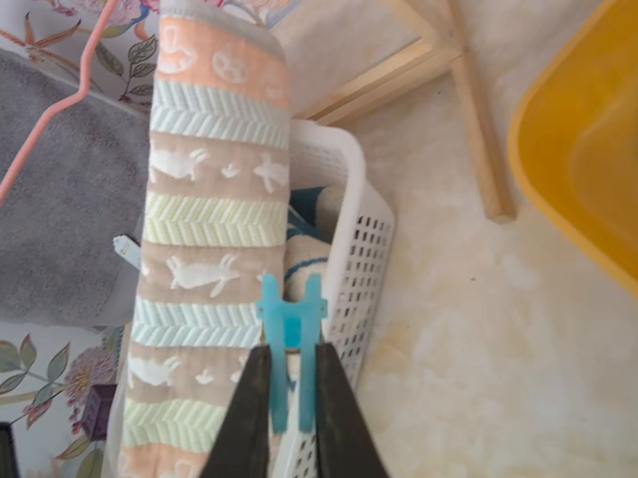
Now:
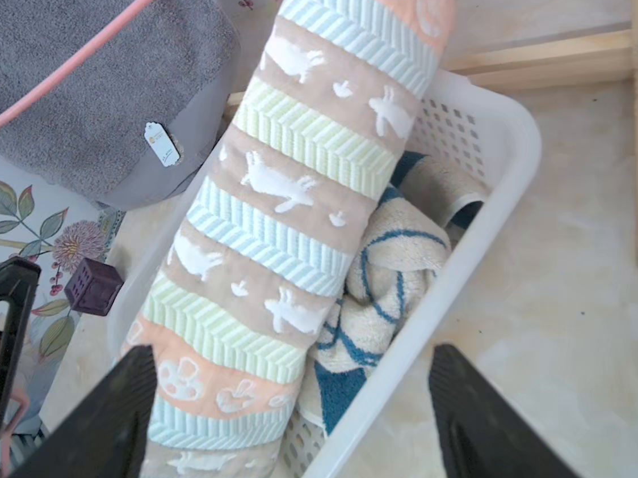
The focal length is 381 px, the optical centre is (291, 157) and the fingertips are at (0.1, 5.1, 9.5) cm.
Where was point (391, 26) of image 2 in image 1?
[248, 105]
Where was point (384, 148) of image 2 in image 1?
[277, 200]
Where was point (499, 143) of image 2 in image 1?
[344, 168]
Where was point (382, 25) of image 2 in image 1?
[242, 108]
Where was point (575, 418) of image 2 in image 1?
[489, 376]
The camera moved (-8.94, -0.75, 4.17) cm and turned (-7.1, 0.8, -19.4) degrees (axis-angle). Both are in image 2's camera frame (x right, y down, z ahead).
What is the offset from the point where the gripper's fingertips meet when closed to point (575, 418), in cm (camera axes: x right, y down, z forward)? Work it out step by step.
Match in image 1: (489, 376)
Lens distortion: small
Corrected for the turn = (489, 376) rotated by (7.1, -0.8, 19.4) degrees = (399, 364)
Parallax in x = 399 - 575 = -176 px
Pixels from centre = 399 - 291 = 108 px
Depth = (focal length * move right - pixels from centre * move ahead) / parallax = (381 * (-8.94) - 108 * 4.17) / (-176) = (-3406.14 - 450.36) / (-176) = -3856.5 / (-176) = 21.9 cm
Right of the camera ≈ 16.4 cm
Down from the camera ≈ 14.1 cm
Offset = (right, down, depth) - fingertips = (16.4, 14.1, 21.9) - (0.1, 5.1, 9.5) = (16.3, 9.0, 12.4) cm
Would the fingertips close on that exact spot? no
